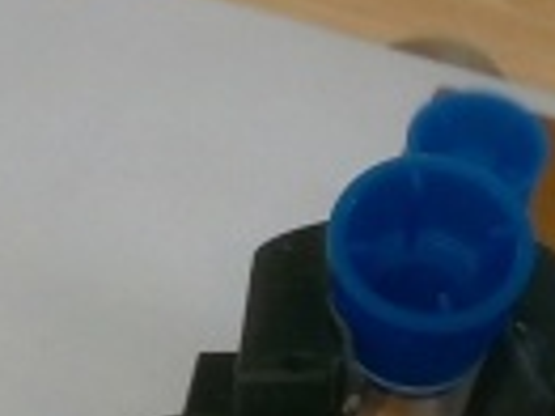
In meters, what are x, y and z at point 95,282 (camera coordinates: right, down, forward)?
(-0.050, 0.020, 0.253)

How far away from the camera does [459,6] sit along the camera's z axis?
36.4 cm

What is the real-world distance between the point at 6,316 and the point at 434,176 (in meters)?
0.186

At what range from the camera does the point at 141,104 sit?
11.85 inches

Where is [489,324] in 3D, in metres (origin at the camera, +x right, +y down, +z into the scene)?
(0.019, 0.010, 0.081)

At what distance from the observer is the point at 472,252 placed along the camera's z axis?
0.087 meters

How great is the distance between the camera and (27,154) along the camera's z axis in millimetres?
287

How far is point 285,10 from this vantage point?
1.199 ft

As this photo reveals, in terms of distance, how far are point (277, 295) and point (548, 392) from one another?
28mm

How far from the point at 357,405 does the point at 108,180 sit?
0.652 feet

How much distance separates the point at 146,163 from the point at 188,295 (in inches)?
2.07

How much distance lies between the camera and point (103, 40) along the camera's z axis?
1.061 ft

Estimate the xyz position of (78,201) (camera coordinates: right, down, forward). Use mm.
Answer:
(-58, -2, 273)

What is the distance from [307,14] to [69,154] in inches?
4.85

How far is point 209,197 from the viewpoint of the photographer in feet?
0.895

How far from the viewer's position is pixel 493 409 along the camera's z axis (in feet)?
0.281

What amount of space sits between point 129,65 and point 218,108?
3.8 cm

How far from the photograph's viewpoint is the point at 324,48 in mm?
317
